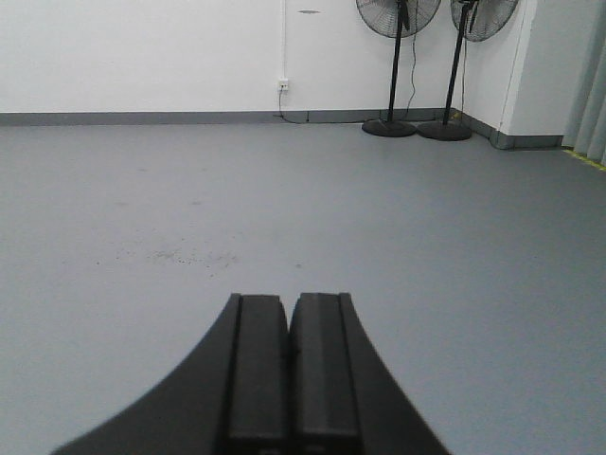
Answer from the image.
> Can you tell how much farther the camera is from the spot at (210,144) than from the spot at (329,429)?
approximately 3.0 metres
> dist the spot at (210,144) to the spot at (567,133)?
approximately 2.4 metres
> What is the depth separation between the spot at (52,355) and the spot at (567,133), the farther of the two?
approximately 1.8 metres
> Range to the spot at (464,371)?
approximately 1.3 metres
> Give the depth of the spot at (553,27) relative to the camera.
approximately 2.8 metres
> Camera distance of the spot at (230,26)?
approximately 3.3 metres
> Tell me the distance between the spot at (553,27) and the spot at (52,355).
approximately 3.1 metres
